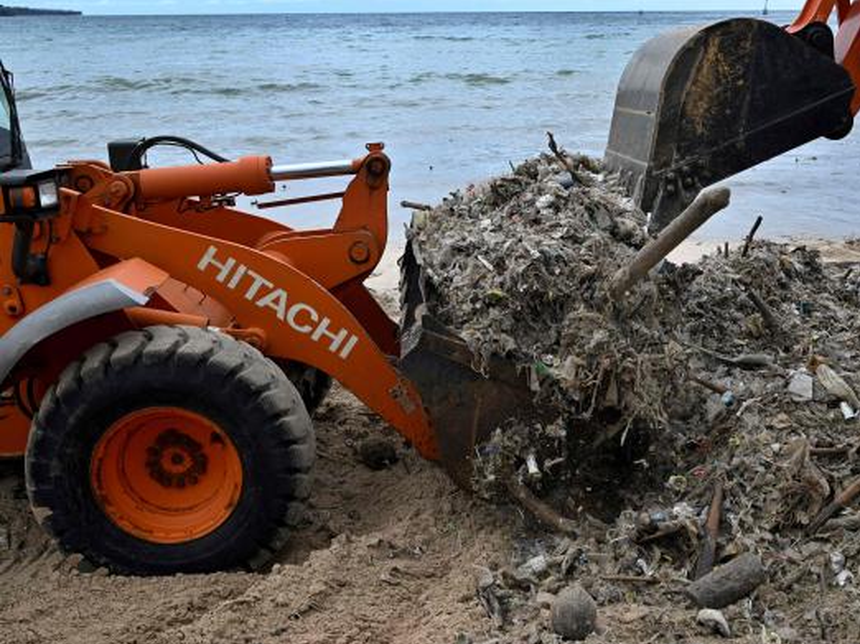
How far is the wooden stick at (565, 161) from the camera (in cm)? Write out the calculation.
Opposite edges: (545, 132), (580, 183)
Physical size ~ 29.4 cm
Size in the image = sqrt((580 - 545)**2 + (183 - 132)**2) = 62 px
Focal length ~ 1060 px
Distance from the camera = focal length * physical size / size in the image = 1060 * 29.4 / 62 = 502.6 cm
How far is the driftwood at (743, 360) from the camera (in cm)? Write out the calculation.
Opposite edges: (704, 355), (776, 364)
Physical size ~ 33.8 cm
Size in the image = sqrt((776 - 704)**2 + (364 - 355)**2) = 73 px
Distance from the camera = focal length * physical size / size in the image = 1060 * 33.8 / 73 = 490.8 cm
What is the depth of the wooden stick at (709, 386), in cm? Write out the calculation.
Opposite edges: (690, 377), (725, 392)
Physical size ~ 16.6 cm
Size in the image = sqrt((725 - 690)**2 + (392 - 377)**2) = 38 px
Distance from the camera = focal length * physical size / size in the image = 1060 * 16.6 / 38 = 463.1 cm
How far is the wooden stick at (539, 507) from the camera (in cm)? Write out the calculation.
Opposite edges: (508, 486), (575, 535)
Physical size ~ 31.8 cm
Size in the image = sqrt((575 - 508)**2 + (535 - 486)**2) = 83 px
Distance from the camera = focal length * physical size / size in the image = 1060 * 31.8 / 83 = 406.1 cm
